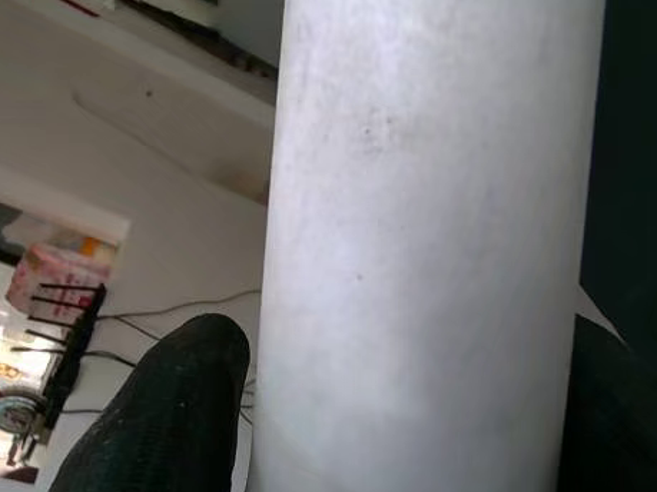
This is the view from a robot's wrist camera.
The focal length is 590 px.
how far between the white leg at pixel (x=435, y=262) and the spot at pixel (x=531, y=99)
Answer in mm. Straight line: 19 millimeters.
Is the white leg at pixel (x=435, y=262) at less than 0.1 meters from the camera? Yes.
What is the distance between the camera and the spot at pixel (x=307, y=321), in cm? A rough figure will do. 6 centimeters.
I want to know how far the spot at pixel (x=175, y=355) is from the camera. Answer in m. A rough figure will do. Roughly 0.08 meters.
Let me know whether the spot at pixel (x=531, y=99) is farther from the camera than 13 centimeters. No.
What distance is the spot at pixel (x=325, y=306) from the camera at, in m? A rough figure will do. 0.06 meters or so.
